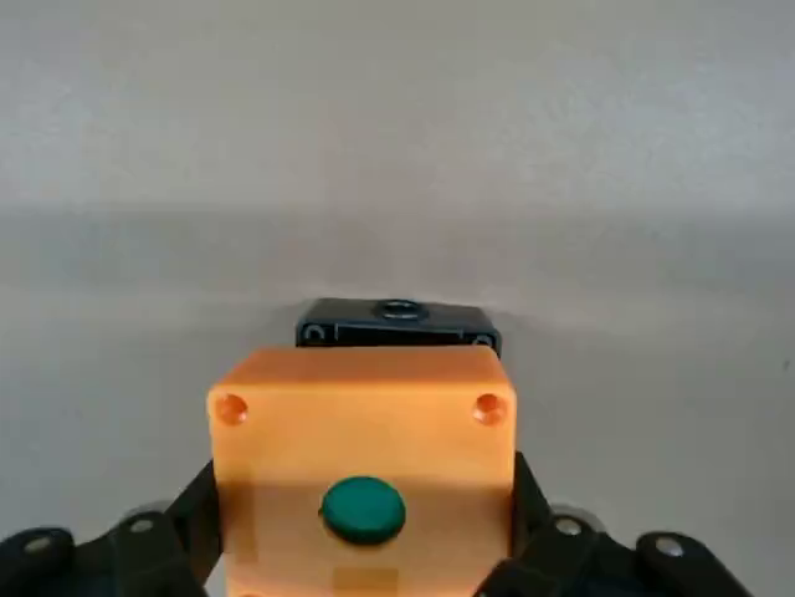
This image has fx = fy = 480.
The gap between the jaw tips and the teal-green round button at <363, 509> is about 0.034m.
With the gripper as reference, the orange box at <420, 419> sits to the right.
